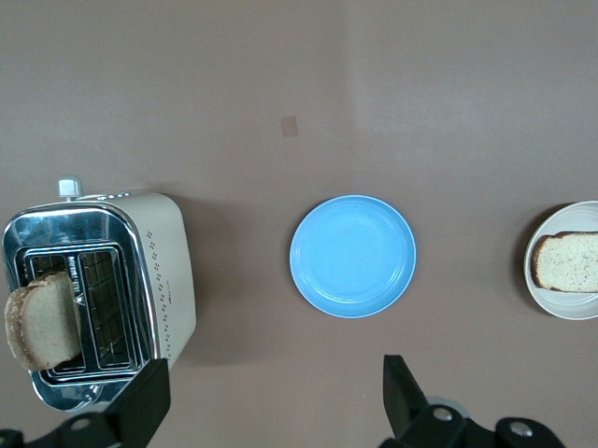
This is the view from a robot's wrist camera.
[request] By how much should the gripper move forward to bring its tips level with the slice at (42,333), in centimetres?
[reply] 21.2
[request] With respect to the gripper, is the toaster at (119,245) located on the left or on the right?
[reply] left
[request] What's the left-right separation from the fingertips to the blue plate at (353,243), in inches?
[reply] right 3.6
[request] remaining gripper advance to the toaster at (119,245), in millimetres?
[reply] 232
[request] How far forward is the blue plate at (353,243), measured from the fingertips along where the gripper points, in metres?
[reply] 0.416
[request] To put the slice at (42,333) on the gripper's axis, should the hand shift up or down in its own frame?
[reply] down
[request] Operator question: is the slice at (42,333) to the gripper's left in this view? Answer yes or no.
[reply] Yes
